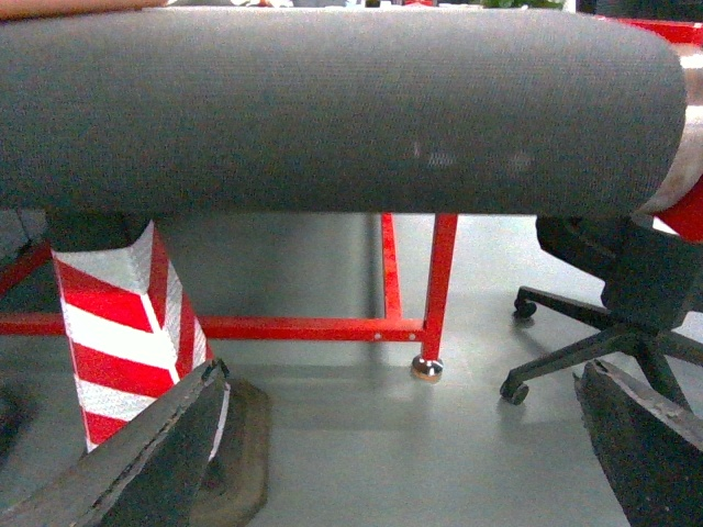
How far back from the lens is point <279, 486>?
Depth: 837 millimetres.
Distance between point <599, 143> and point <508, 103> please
They're about 48 millimetres apart.
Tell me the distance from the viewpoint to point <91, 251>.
Roughly 584 millimetres.
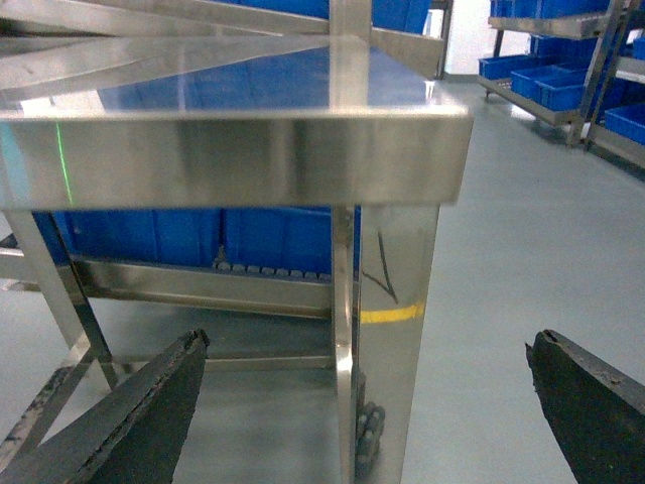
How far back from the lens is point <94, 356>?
Depth: 888 millimetres.
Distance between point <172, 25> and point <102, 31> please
They're about 115 millimetres apart.
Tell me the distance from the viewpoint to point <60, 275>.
Roughly 792 millimetres.
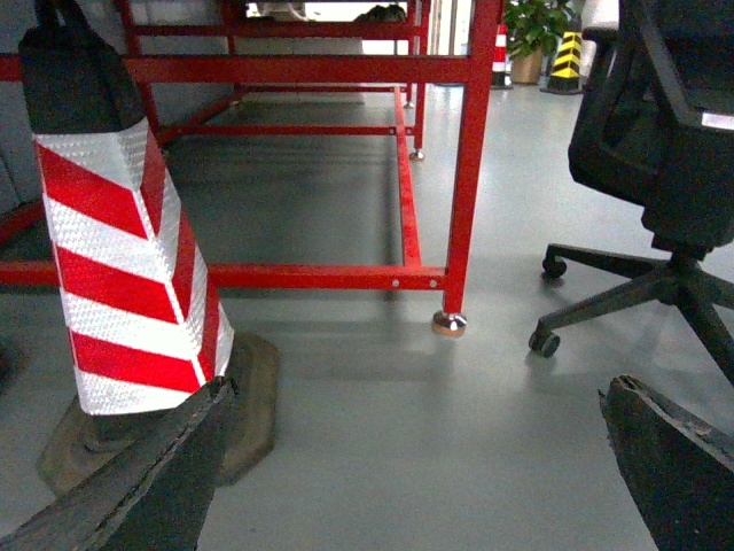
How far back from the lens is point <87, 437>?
Depth: 722 millimetres.
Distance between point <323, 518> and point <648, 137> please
They're about 811 millimetres apart.
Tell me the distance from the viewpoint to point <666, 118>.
Roughly 678 millimetres.
